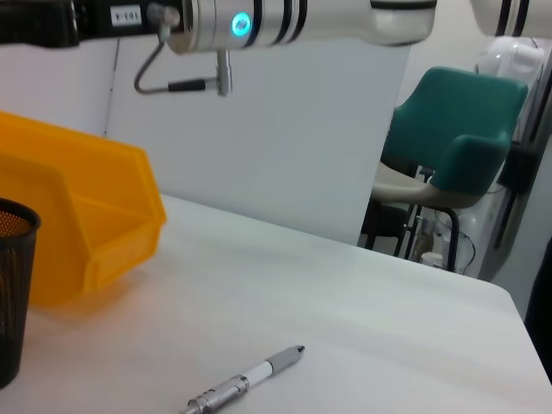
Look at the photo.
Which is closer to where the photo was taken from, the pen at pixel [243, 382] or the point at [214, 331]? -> The pen at pixel [243, 382].
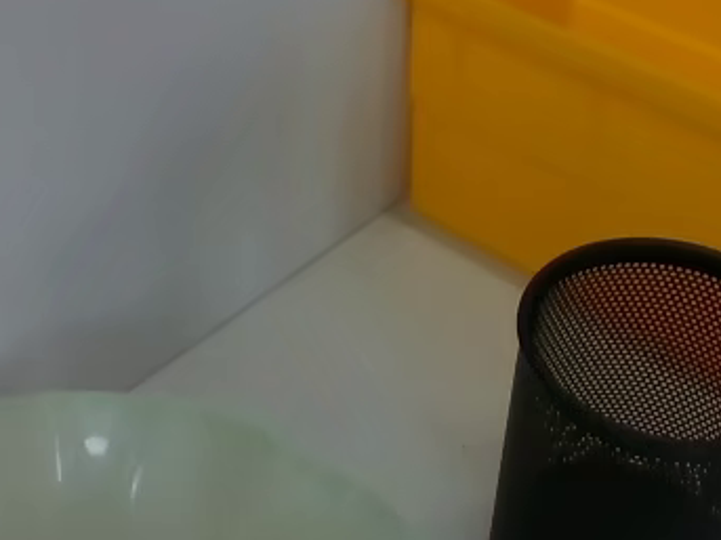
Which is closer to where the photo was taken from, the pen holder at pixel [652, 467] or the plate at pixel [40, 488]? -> The pen holder.
